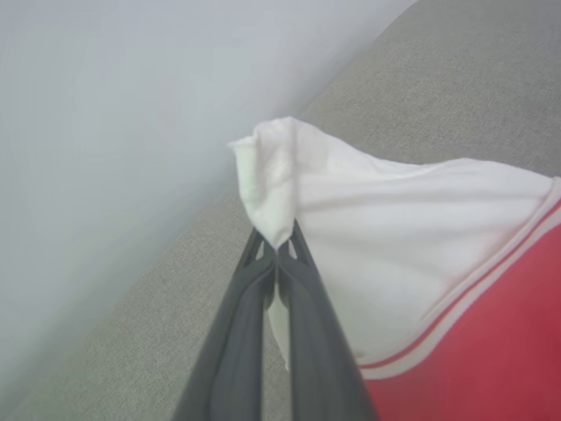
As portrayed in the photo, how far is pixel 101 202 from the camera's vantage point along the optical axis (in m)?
0.371

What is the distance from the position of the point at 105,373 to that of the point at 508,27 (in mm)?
595

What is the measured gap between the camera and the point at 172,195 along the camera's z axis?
1.461 ft

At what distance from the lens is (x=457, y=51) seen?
1.097 feet

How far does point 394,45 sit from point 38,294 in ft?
1.920

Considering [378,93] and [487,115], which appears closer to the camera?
[487,115]

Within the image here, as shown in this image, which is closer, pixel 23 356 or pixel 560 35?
pixel 560 35

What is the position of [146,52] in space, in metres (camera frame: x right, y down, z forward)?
(-0.155, -0.181, 0.321)

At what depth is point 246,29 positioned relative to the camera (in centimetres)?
39.3

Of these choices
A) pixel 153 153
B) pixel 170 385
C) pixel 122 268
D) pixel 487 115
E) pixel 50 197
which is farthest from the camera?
pixel 122 268

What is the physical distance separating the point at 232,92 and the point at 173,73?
97mm

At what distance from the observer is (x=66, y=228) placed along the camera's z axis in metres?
0.355

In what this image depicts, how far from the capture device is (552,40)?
0.305 metres

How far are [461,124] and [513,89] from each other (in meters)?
0.074

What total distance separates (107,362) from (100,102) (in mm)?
270

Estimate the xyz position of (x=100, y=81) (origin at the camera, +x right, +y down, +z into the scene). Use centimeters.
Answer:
(-19.6, -14.0, 30.4)

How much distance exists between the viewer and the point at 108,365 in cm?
26.4

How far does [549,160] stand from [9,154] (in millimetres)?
508

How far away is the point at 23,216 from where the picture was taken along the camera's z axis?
314 mm

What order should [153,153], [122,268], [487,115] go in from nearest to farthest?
[487,115], [153,153], [122,268]

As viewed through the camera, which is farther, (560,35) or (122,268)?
(122,268)

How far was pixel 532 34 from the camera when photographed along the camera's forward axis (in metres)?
0.318

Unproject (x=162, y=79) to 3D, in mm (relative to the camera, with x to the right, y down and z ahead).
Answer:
(-147, -163, 348)
